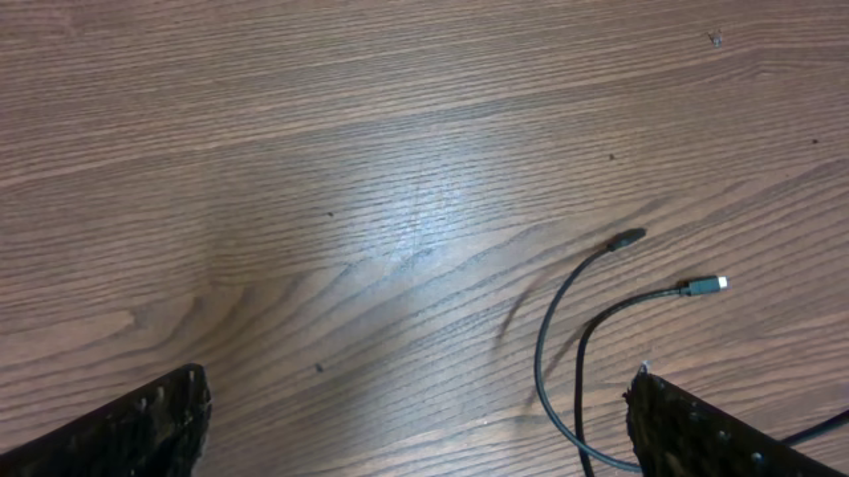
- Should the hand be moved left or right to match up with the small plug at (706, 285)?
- Right.
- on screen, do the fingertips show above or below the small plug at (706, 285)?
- Below.
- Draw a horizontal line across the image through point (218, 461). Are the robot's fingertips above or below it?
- Above.
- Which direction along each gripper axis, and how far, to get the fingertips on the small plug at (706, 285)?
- Right: 21.1 centimeters, down: 10.1 centimeters and forward: 20.4 centimeters.
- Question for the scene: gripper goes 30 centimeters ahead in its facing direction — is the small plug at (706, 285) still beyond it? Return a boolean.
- False
